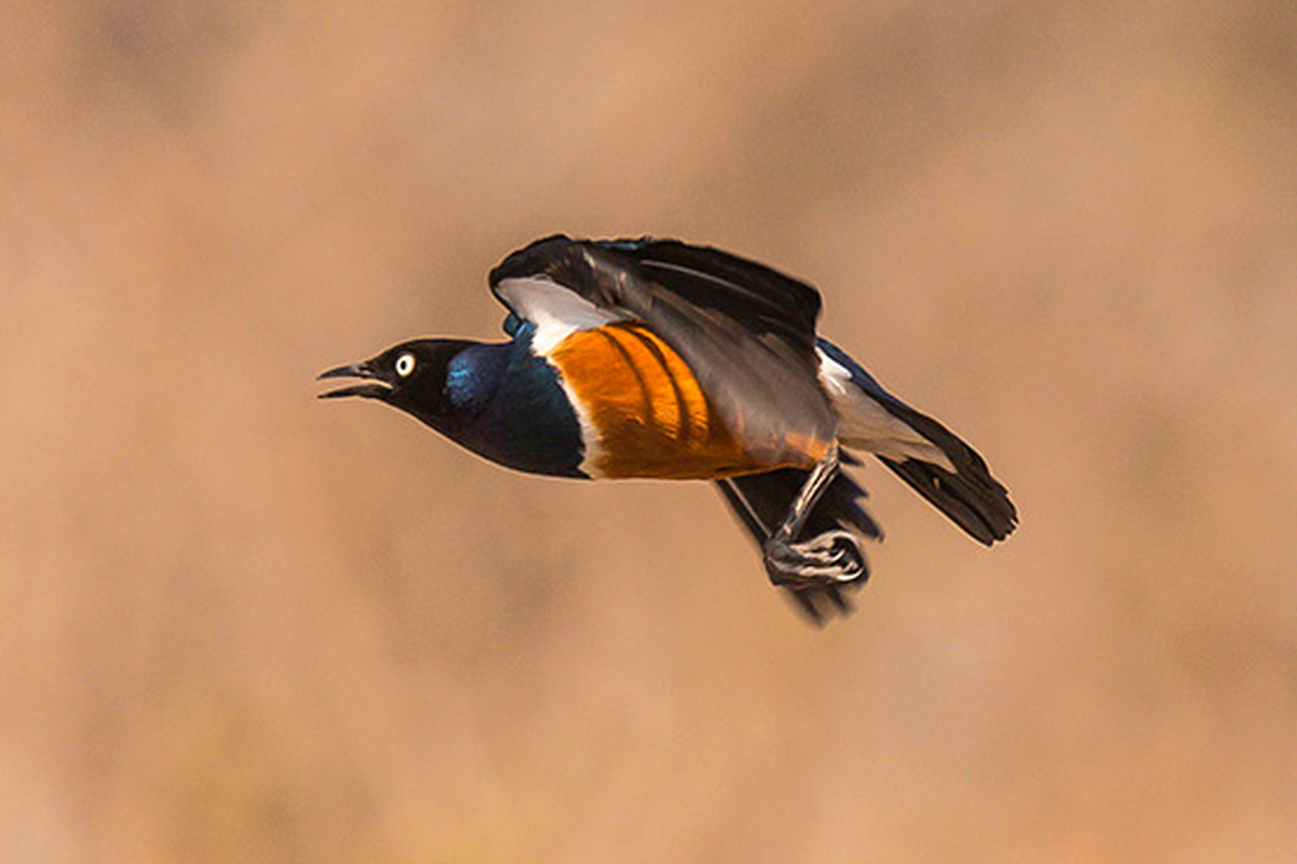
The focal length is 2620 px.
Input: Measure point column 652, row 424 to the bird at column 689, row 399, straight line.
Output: 1.2 centimetres
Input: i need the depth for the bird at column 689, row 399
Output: 65.6 centimetres
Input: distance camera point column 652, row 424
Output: 66.0 centimetres
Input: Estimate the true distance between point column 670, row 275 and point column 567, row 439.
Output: 5.0 centimetres
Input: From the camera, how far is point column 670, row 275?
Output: 65.2 centimetres
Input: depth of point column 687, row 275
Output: 65.0 centimetres
